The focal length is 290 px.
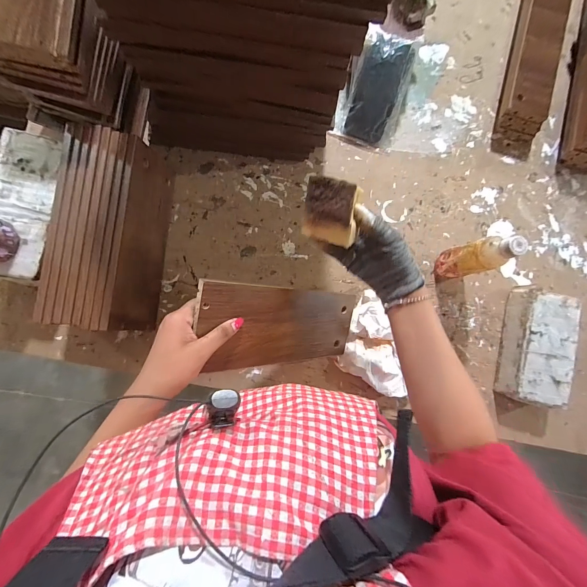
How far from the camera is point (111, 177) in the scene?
434 millimetres

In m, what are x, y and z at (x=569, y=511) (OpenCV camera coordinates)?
(1.485, 1.173, 1.562)

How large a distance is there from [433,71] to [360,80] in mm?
218

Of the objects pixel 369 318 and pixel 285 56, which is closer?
pixel 285 56

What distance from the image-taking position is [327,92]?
433 mm

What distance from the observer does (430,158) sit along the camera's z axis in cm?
62.1

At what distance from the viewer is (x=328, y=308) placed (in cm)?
49.2

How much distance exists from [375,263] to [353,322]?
0.190m

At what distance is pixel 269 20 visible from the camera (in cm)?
36.0

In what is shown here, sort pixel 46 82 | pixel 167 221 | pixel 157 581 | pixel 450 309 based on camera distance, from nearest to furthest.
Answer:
pixel 157 581
pixel 46 82
pixel 167 221
pixel 450 309

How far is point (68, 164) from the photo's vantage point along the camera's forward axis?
431 mm

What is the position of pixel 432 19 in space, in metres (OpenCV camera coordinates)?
(0.311, -0.613, 0.651)

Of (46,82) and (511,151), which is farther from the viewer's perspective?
(511,151)

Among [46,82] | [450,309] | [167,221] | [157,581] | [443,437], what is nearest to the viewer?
[157,581]

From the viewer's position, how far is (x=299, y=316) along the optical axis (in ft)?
1.470

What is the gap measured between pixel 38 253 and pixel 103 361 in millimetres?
209

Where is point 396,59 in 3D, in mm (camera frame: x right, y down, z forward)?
(184, -422, 523)

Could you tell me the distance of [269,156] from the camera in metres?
0.601

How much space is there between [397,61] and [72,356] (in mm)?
784

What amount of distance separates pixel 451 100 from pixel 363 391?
0.646 metres

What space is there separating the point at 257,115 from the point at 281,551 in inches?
23.42

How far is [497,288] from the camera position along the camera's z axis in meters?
0.601

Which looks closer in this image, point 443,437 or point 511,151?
point 443,437
